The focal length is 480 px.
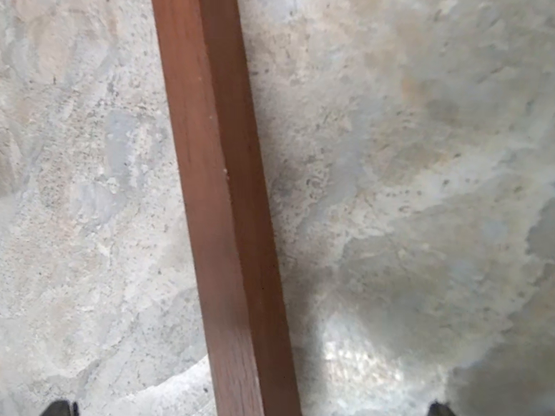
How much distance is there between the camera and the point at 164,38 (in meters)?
0.112

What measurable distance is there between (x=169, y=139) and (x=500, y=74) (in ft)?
0.290

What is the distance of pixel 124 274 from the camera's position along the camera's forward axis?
0.160 m

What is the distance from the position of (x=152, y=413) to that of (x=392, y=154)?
115mm

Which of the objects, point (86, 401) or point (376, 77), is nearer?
point (376, 77)

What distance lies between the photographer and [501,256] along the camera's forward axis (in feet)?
0.321

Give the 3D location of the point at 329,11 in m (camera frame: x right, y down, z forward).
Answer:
(0.011, -0.042, 0.106)

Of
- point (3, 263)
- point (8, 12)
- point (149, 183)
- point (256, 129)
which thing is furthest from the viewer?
point (3, 263)

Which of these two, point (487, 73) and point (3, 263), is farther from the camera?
point (3, 263)

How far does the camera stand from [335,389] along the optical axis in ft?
0.406

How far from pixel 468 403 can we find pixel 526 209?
0.041 metres

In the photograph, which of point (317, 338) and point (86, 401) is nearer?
point (317, 338)

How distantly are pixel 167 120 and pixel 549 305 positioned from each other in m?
0.103

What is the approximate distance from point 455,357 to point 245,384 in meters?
0.047

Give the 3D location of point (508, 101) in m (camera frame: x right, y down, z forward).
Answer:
(0.044, -0.019, 0.091)

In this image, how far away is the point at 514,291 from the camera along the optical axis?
98mm

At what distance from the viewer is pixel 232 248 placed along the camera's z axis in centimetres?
11.1

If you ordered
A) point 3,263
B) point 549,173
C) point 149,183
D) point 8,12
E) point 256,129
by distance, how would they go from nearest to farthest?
point 549,173
point 256,129
point 149,183
point 8,12
point 3,263

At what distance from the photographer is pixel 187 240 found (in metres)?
0.142

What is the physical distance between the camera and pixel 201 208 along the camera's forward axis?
4.54 inches

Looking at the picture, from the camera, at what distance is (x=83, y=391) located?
7.21 inches

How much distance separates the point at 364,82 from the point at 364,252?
0.119 ft

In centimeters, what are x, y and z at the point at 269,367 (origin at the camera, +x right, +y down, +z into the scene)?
(-0.2, 3.5, 11.8)
